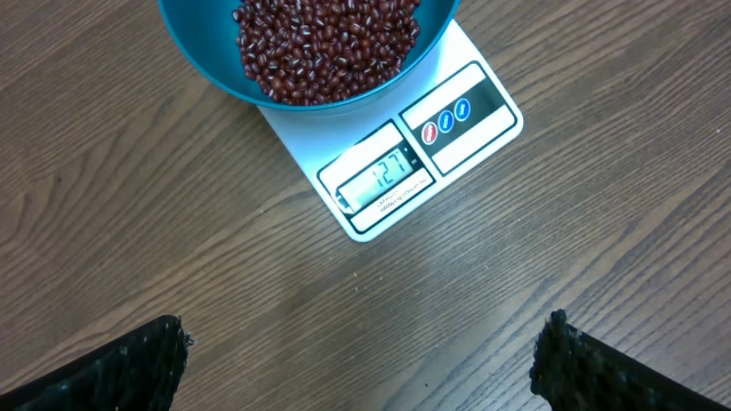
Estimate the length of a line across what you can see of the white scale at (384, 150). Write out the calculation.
Physical size ~ 15.2 cm
Edge pixels: (309, 179), (482, 58)
Apparent size = sqrt((482 - 309)**2 + (179 - 58)**2) = 211 px
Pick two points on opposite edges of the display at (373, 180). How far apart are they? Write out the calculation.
Physical size ~ 5.2 cm
Edge pixels: (347, 200), (405, 158)
Apparent size = sqrt((405 - 347)**2 + (200 - 158)**2) = 72 px
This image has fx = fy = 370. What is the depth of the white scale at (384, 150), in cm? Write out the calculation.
Depth = focal length * physical size / apparent size = 370 * 15.2 / 211 = 26.7 cm
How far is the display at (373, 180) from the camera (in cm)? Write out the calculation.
Depth = focal length * physical size / apparent size = 370 * 5.2 / 72 = 26.7 cm
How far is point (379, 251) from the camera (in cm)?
28.2
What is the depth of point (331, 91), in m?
0.233
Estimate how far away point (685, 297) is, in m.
0.266
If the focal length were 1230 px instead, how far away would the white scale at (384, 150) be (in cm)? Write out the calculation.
Depth = focal length * physical size / apparent size = 1230 * 15.2 / 211 = 88.6 cm
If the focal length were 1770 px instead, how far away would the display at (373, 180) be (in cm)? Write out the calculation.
Depth = focal length * physical size / apparent size = 1770 * 5.2 / 72 = 127.8 cm
